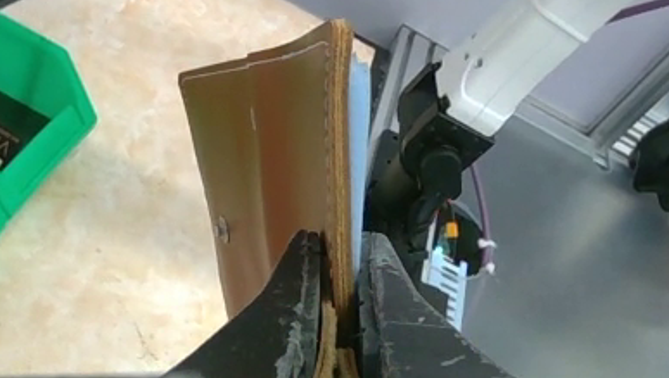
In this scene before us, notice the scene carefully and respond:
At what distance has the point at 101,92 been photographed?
0.655 metres

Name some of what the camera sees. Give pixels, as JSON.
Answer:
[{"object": "holder", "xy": [282, 164]}]

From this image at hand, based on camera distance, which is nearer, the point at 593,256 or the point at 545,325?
the point at 545,325

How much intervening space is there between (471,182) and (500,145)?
3.52 inches

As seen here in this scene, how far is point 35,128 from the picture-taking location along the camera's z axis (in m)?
0.576

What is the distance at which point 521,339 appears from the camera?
68.9 centimetres

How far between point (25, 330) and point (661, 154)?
741mm

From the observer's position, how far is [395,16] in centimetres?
92.1

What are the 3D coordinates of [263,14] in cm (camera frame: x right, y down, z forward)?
(-7.9, -19.6, 83.2)

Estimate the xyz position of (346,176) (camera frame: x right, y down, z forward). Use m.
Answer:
(0.002, -0.002, 0.128)

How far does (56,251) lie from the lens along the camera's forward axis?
0.543m

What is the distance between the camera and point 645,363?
74.6cm

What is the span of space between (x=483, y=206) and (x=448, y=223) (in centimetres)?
6.1

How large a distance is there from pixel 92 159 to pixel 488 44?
32.8cm

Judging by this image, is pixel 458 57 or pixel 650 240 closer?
pixel 458 57

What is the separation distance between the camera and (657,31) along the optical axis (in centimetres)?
86.7

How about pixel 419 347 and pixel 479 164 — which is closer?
pixel 419 347

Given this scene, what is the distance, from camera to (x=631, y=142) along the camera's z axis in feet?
3.253
